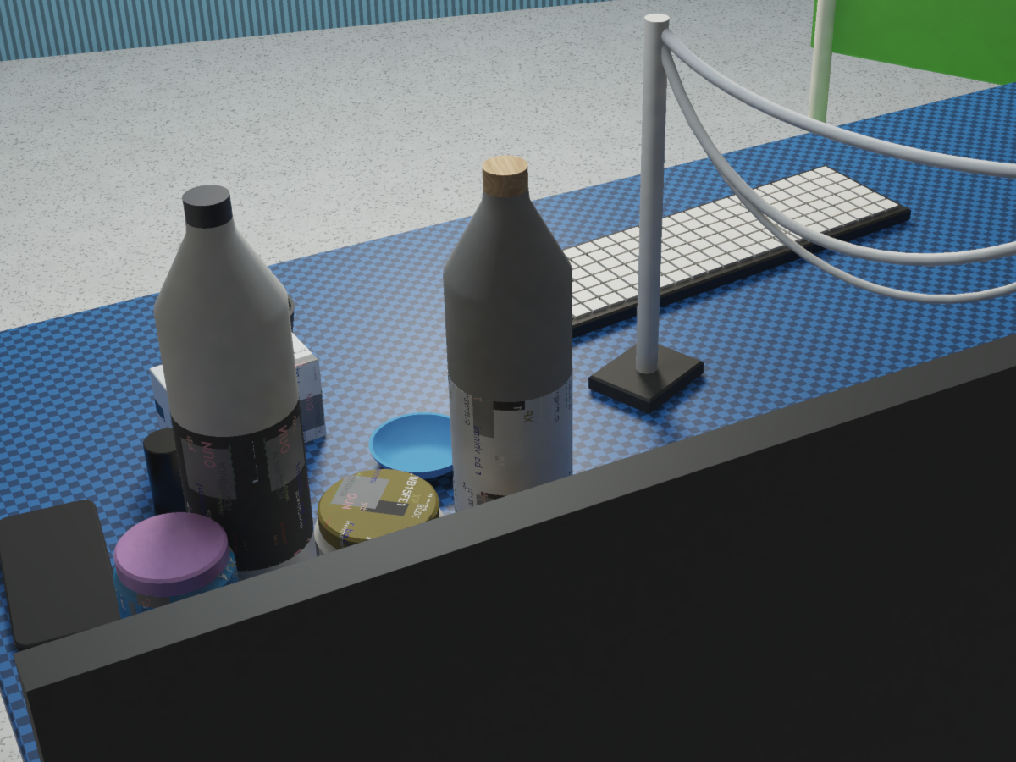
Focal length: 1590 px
front-most of the cylinder at pixel (163, 472), the bottle at pixel (234, 389) = The bottle.
closer to viewer the spot at pixel (104, 173) vs the spot at pixel (220, 501) = The spot at pixel (220, 501).
the spot at pixel (251, 611)/the phone at pixel (56, 573) closer to camera = The spot at pixel (251, 611).
sensor-to-spot at pixel (426, 125) distance = 377.3 cm.
